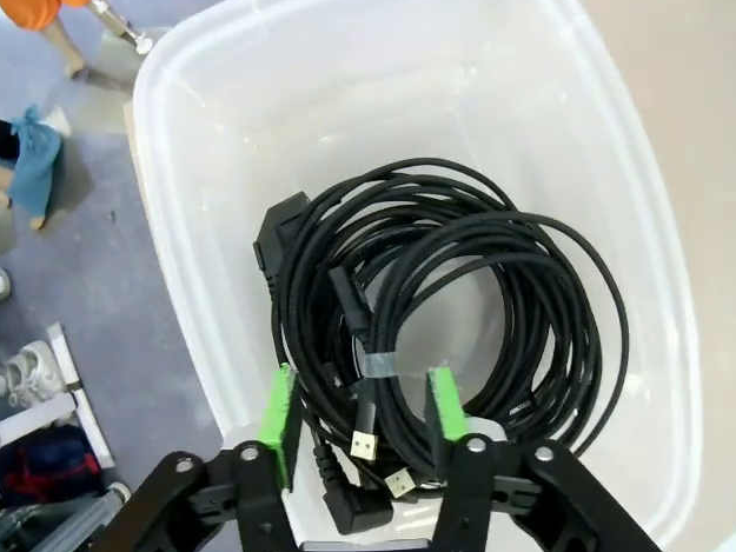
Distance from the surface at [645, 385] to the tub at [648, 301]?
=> About 5.1 cm, straight-line.
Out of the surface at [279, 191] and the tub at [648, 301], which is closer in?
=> It's the tub at [648, 301].
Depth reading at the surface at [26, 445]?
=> Maybe 98.6 cm.
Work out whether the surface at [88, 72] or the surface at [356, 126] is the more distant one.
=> Looks like the surface at [88, 72].
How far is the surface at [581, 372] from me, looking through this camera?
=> Roughly 20.4 cm from the viewpoint.
